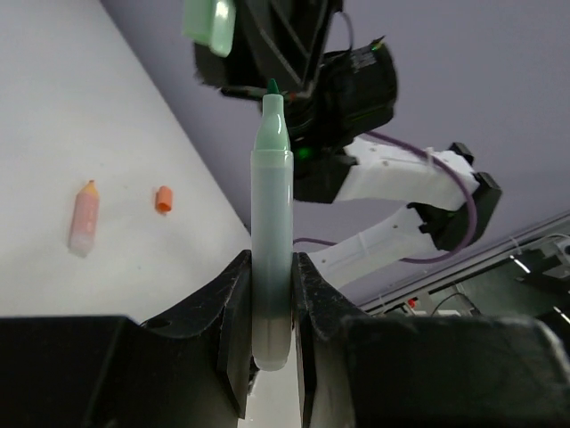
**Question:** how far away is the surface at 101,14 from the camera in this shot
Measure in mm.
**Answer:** 670 mm

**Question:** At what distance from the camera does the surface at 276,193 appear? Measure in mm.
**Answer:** 119 mm

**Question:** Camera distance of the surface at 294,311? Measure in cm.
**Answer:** 8 cm

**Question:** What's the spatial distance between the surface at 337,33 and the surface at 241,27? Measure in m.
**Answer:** 0.61 m

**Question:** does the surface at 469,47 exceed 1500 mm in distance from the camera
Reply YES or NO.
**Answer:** NO

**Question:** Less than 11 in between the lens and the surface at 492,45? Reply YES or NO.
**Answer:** NO

